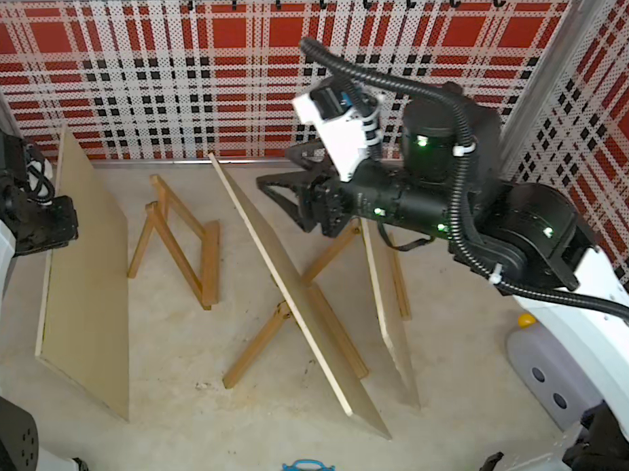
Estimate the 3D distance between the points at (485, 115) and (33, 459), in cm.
50.6
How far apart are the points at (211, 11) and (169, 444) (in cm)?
79.5
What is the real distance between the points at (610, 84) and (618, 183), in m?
0.180
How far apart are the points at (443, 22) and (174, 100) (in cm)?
59.1
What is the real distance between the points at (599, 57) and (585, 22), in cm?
7.3
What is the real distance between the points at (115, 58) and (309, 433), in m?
0.823
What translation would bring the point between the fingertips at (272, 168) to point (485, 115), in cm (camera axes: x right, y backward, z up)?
14.9, 18.2, 2.5
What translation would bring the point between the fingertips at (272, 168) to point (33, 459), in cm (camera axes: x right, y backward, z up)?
-23.4, 7.6, -28.7
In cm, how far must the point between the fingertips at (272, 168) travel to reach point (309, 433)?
51.0
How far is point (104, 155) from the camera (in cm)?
126.7
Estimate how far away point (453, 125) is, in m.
0.372
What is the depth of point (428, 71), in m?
1.092
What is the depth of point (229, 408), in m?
0.860
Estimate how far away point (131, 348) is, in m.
0.932
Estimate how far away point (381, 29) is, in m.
1.012
